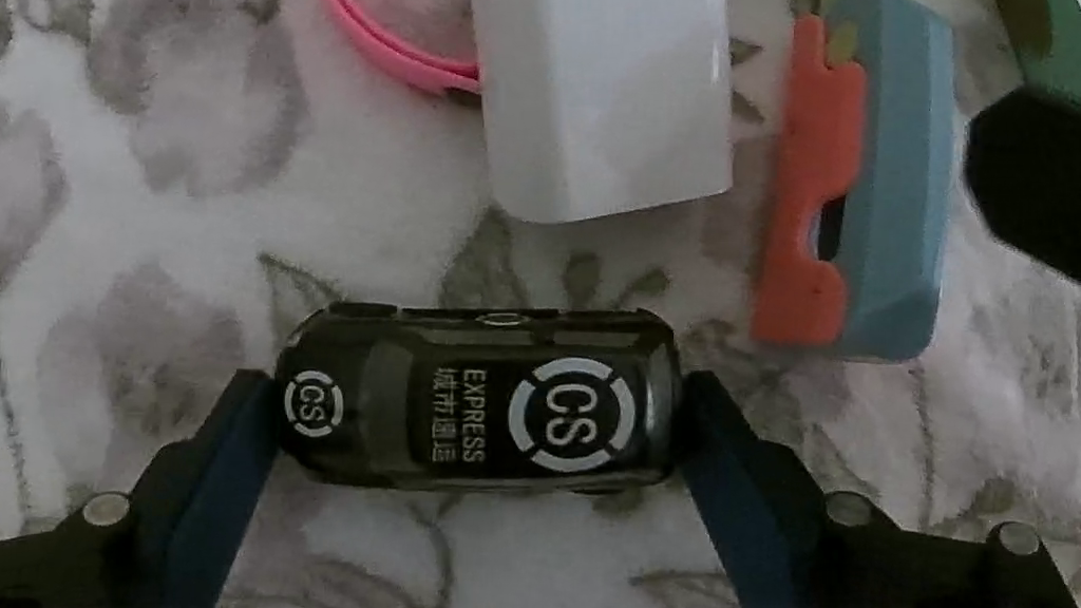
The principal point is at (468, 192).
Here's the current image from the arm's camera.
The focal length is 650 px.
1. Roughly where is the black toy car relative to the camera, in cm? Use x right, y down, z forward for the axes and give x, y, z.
[1.0, 3.1, 9.3]
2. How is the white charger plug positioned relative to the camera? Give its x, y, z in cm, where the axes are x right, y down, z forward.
[2.0, -1.9, 9.6]
